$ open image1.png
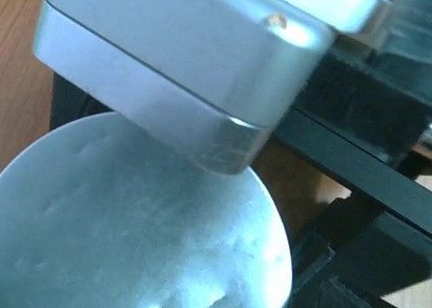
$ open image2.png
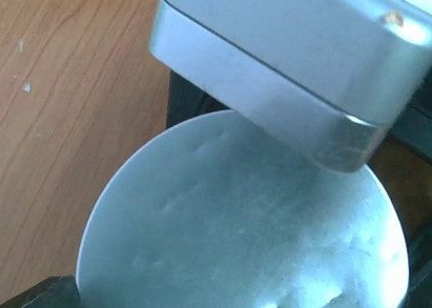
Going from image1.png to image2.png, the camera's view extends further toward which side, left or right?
left
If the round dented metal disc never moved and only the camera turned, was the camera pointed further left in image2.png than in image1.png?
yes
